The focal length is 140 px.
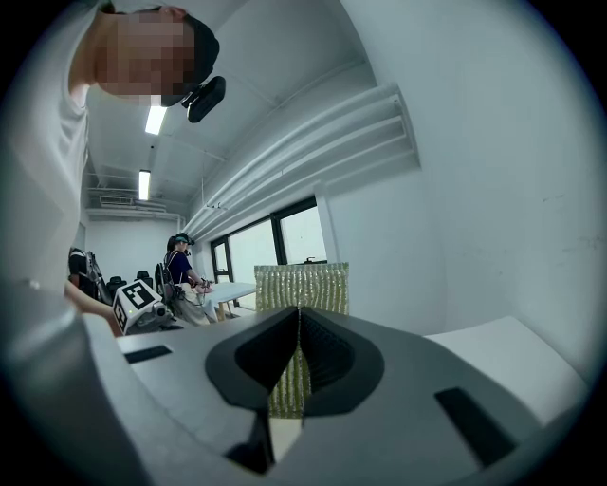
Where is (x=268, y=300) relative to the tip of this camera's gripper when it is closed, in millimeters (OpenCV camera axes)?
(-22, -1, 8)

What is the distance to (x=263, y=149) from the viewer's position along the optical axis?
174.9cm

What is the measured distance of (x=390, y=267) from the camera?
1105mm

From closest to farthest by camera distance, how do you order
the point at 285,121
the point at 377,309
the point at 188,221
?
1. the point at 377,309
2. the point at 285,121
3. the point at 188,221

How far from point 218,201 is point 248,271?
144.7 centimetres

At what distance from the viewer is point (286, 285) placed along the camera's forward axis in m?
0.117

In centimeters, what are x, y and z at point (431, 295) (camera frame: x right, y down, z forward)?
(105.9, 46.7, 90.0)

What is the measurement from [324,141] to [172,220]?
15.008 ft

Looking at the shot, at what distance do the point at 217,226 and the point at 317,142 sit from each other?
2610 mm

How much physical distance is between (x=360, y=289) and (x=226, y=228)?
2.493 m

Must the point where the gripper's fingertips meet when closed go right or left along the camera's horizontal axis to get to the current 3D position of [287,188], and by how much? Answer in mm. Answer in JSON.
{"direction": "left", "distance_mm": 175}

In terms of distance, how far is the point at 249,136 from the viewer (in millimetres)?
1935

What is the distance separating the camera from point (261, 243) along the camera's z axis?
2.424m

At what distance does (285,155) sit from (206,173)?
2605 mm

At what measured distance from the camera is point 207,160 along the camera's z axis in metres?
2.380

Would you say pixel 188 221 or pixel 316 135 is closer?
pixel 316 135

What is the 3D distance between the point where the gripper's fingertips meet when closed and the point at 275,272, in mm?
32

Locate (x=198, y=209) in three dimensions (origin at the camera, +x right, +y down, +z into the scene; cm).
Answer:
(-265.4, -76.1, 314.5)

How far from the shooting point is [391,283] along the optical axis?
3.610 feet

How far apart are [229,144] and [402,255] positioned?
306.0cm

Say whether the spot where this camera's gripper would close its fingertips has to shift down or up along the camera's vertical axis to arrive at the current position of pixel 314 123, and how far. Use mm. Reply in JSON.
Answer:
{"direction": "up", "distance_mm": 900}

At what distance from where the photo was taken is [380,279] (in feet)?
3.774

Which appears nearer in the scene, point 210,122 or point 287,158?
point 287,158

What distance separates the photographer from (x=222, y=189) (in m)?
1.591

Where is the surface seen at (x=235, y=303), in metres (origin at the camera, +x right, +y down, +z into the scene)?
(-1.535, 1.471, 2.942)

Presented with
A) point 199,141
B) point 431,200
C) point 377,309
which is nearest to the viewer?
point 431,200
